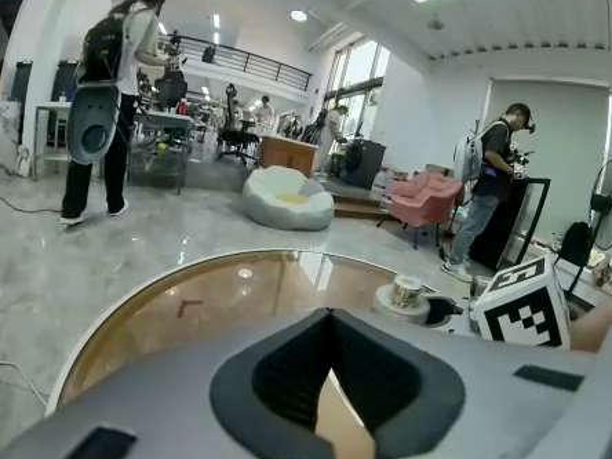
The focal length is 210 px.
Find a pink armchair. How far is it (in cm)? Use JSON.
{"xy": [433, 208], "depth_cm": 206.8}
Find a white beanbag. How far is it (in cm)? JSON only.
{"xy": [298, 204], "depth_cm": 188.9}
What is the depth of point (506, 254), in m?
2.023
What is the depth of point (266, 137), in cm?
224.6
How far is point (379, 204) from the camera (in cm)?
327.3
